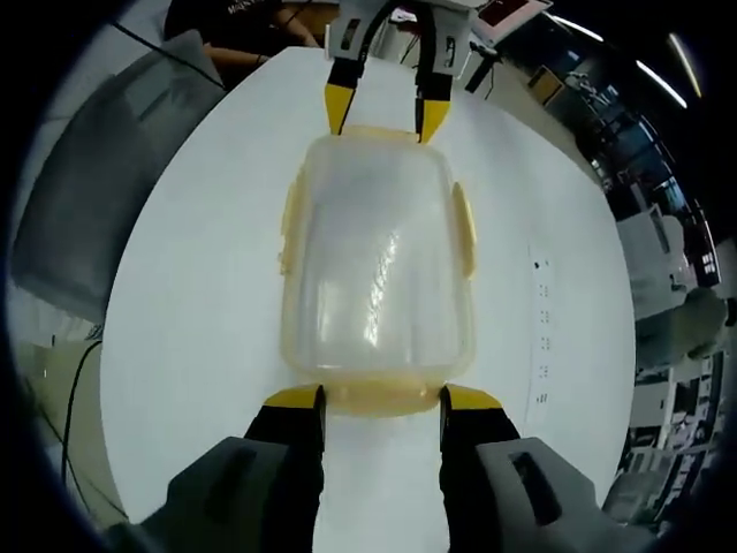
The distance from the camera to point 350,392 comes out to 11.0 centimeters.
The camera sees point 238,202 at a depth of 24.2 centimeters.
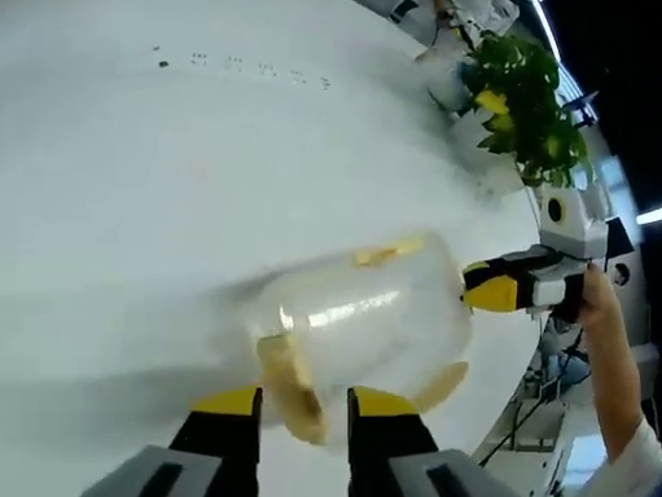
The distance from the camera to point 126,243 comes out to 14.4 centimeters.
The camera sees the white table located at 90,199 at a depth of 13.2 centimeters.
